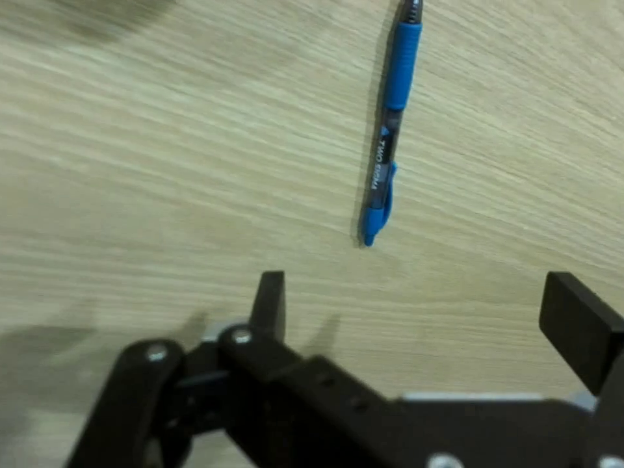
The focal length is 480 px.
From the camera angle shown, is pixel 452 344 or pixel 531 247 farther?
pixel 452 344

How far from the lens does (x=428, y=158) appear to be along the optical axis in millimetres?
273

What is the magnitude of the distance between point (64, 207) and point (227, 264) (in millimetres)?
90

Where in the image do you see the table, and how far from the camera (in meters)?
(131, 195), 0.233 meters

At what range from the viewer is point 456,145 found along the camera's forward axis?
10.74 inches

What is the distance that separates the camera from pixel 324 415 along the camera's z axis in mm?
82

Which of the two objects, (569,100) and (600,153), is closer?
(569,100)

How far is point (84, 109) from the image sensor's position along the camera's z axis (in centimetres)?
20.2

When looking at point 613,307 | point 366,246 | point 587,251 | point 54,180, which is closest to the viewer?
point 54,180

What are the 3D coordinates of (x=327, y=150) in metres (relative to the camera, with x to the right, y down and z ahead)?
(0.008, -0.044, 0.249)

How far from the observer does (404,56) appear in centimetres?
21.7

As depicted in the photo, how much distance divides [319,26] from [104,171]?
0.117 metres

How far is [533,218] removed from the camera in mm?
339

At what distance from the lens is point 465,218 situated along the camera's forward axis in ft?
1.037

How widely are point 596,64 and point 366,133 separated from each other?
0.459 ft

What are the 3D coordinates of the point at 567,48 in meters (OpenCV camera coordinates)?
(0.137, -0.099, 0.253)

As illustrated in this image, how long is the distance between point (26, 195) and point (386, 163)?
0.173 m

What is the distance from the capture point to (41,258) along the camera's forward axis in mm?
241
